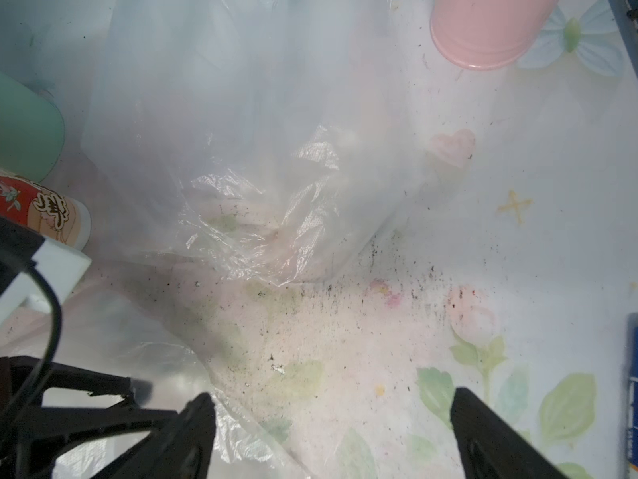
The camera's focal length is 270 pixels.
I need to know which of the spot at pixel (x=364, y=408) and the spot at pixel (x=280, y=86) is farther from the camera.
The more distant is the spot at pixel (x=280, y=86).

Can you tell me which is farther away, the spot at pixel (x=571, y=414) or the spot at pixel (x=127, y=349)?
The spot at pixel (x=127, y=349) lies farther out.

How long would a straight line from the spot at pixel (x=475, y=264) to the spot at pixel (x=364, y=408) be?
I get 13.9 cm.

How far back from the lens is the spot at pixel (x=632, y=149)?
That's 21.5 cm.

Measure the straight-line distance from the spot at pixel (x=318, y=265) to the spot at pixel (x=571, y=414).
21.3 cm or so.

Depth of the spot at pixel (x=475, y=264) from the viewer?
The spot at pixel (x=475, y=264) sits about 21.6 cm away.

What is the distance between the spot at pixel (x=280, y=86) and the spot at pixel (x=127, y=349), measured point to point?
My estimate is 27.4 cm.

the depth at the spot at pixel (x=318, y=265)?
Somewhere near 23.4 cm.

